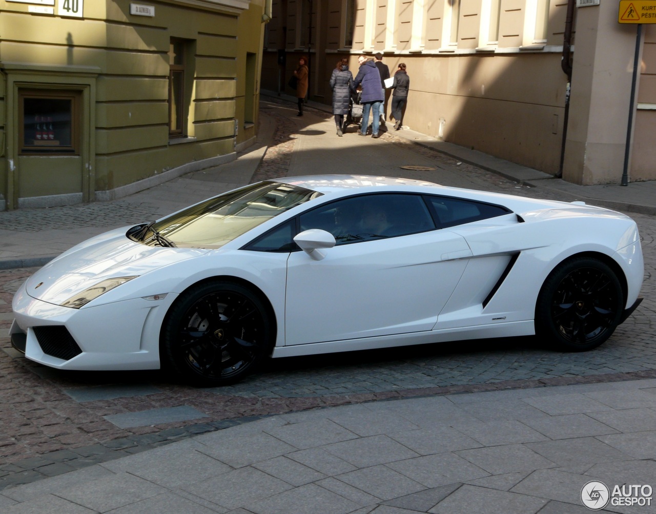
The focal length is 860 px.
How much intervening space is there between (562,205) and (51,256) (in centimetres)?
549

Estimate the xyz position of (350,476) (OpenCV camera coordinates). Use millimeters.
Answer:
(103, 989, 3869)

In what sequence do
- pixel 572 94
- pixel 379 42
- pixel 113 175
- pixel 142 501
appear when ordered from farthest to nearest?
1. pixel 379 42
2. pixel 572 94
3. pixel 113 175
4. pixel 142 501

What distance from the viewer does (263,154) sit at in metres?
19.2

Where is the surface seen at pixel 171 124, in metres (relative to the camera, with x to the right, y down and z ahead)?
(-2.92, -2.49, 16.08)

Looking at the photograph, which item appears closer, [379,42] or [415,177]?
[415,177]

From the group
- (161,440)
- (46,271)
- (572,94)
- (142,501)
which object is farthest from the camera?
(572,94)

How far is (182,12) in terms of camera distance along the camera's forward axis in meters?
15.3

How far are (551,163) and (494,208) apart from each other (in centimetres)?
1213

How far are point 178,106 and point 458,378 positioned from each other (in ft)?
38.6

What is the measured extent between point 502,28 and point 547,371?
15.5 meters

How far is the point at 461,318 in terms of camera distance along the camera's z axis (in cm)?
588

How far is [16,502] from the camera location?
3.58 metres

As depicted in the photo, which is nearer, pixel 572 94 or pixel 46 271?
pixel 46 271

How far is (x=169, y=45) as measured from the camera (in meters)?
15.2

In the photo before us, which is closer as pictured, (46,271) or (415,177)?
(46,271)

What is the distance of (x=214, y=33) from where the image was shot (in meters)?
16.7

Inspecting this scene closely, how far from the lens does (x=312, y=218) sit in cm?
561

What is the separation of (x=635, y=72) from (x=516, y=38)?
4078 millimetres

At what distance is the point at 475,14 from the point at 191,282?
17948mm

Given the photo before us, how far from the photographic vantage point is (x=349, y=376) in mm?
5695

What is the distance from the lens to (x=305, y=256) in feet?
17.8

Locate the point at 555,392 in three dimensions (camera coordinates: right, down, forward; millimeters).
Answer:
(1386, 823, 5219)
